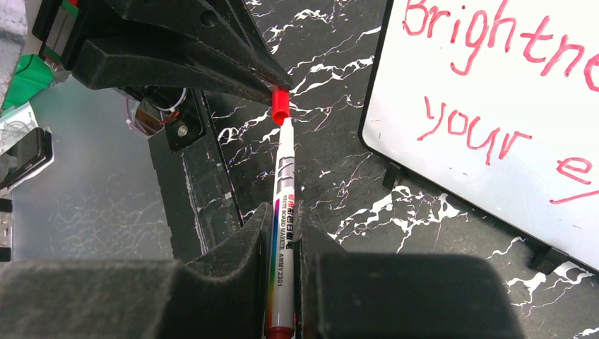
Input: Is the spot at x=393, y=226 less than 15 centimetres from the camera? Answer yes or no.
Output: no
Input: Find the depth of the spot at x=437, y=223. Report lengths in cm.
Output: 33.4 centimetres
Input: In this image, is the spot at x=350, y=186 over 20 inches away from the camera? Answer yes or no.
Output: no
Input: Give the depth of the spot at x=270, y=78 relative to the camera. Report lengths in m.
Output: 0.191 metres
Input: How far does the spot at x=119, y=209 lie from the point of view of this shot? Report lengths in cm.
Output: 51.8 centimetres
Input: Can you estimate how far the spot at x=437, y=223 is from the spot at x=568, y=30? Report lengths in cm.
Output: 20.5 centimetres
